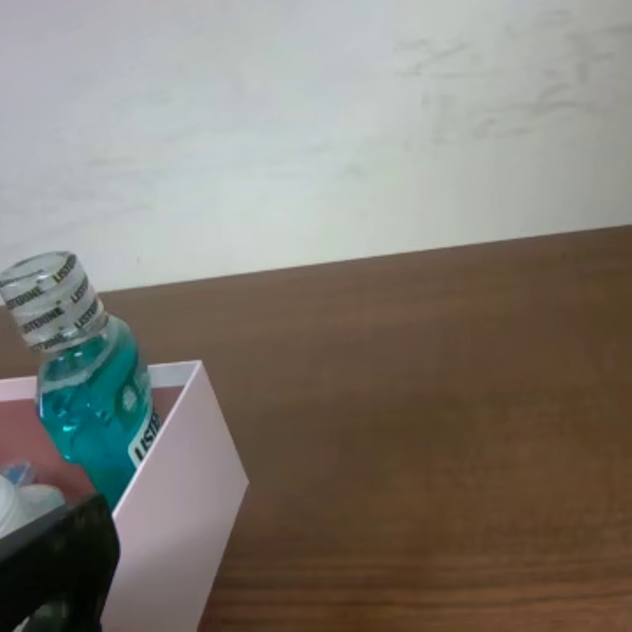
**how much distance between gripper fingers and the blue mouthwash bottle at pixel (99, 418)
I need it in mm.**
180 mm

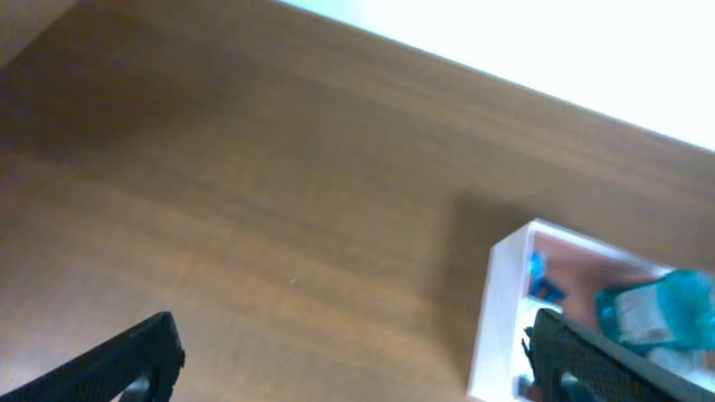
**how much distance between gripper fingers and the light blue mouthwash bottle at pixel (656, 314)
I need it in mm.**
440 mm

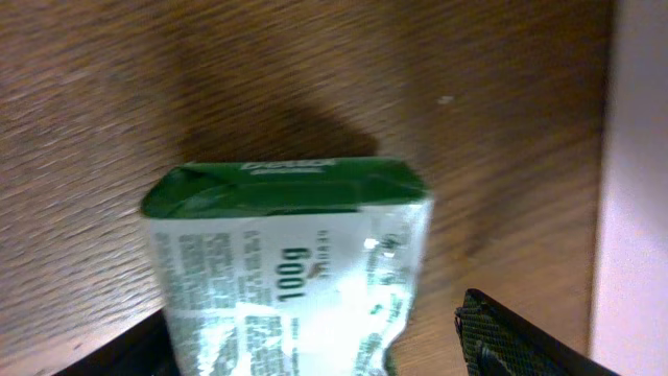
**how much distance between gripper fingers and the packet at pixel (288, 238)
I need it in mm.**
49 mm

